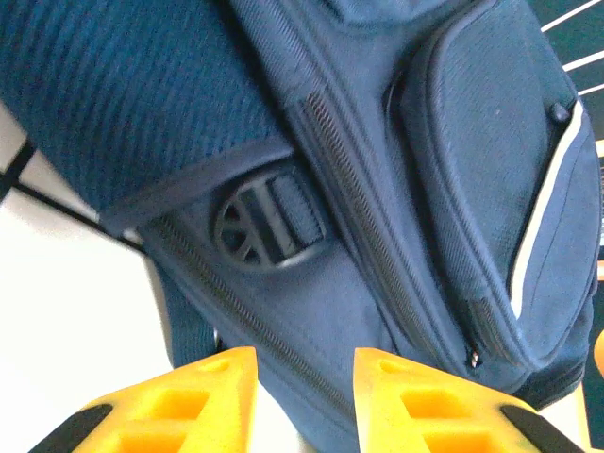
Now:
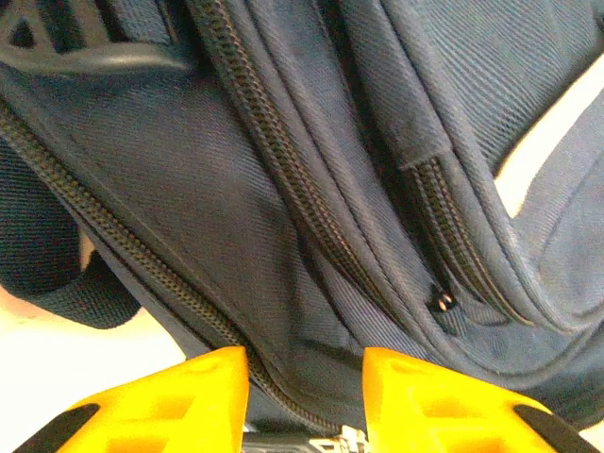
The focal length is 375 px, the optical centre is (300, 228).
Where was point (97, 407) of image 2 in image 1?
on the gripper
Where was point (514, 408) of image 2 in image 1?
on the gripper
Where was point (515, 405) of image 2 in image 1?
on the gripper
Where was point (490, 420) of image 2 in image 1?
on the gripper
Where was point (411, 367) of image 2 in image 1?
on the gripper
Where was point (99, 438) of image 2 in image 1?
on the gripper
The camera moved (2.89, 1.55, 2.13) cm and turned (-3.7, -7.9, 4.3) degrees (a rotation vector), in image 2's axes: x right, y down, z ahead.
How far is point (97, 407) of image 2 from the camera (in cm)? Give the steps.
Same point in image 1: it moves with the camera, so can't triangulate
Depth by eye ~ 6.5 cm
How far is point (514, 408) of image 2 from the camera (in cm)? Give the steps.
Same point in image 1: it moves with the camera, so can't triangulate
Depth by eye ~ 6.3 cm
